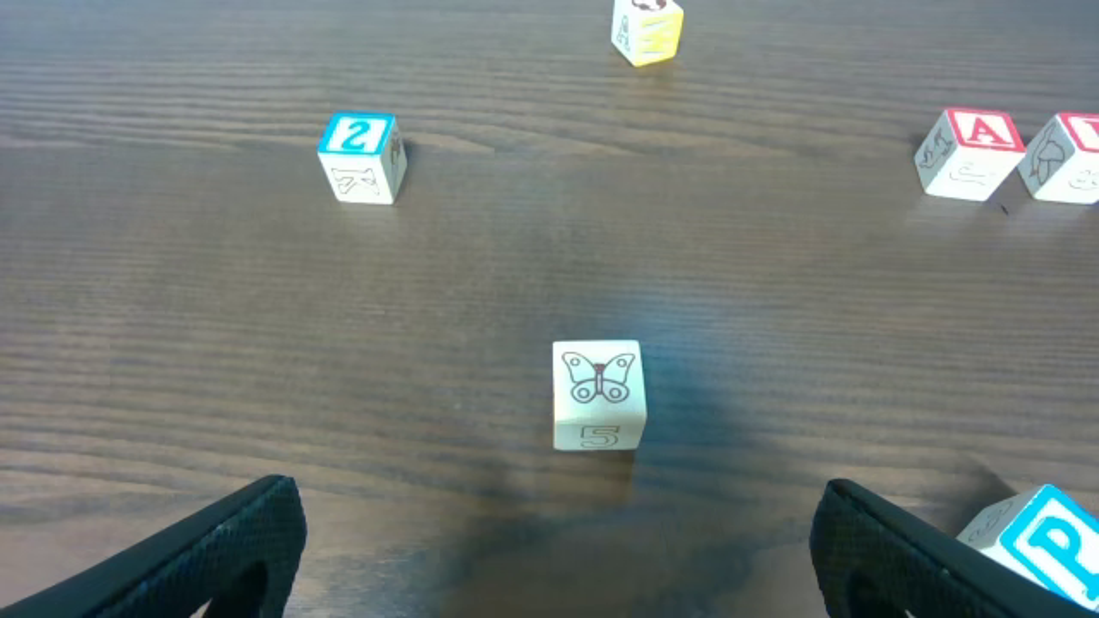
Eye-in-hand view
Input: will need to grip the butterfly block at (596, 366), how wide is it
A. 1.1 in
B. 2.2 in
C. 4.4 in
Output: A.
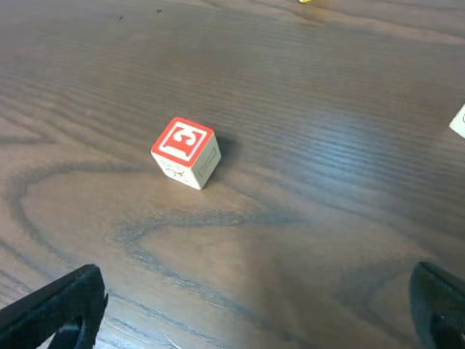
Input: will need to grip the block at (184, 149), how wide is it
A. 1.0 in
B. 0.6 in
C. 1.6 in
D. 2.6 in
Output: C.
